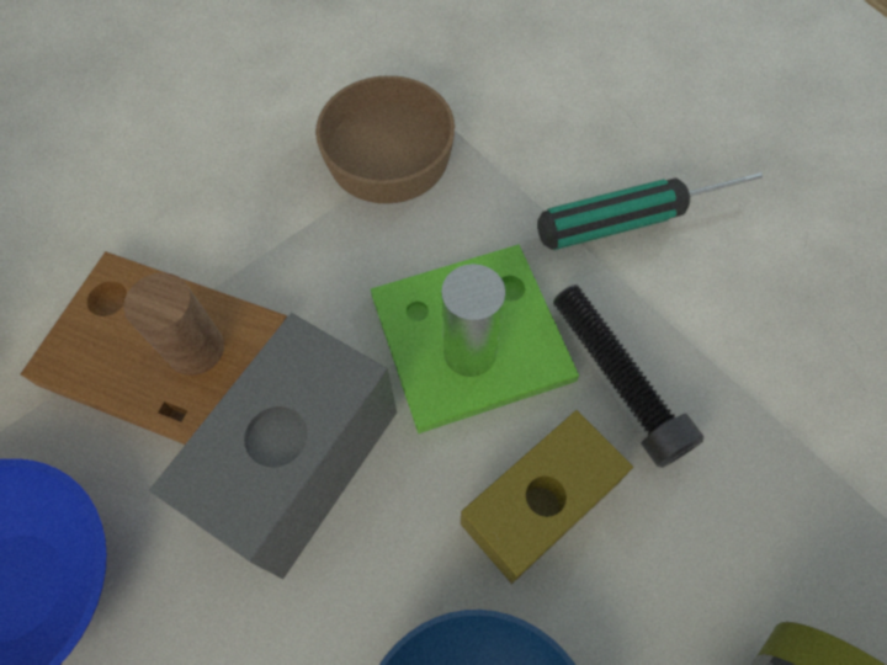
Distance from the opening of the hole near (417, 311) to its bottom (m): 0.004
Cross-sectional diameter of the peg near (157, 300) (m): 0.027
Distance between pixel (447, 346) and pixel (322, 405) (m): 0.067
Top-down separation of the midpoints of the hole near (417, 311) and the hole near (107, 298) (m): 0.153
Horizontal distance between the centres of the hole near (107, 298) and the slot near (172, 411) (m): 0.073
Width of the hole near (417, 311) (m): 0.011
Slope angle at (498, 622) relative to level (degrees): 66
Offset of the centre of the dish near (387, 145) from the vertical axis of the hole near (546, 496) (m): 0.215
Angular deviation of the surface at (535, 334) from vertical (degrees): 90
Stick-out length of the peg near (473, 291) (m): 0.061
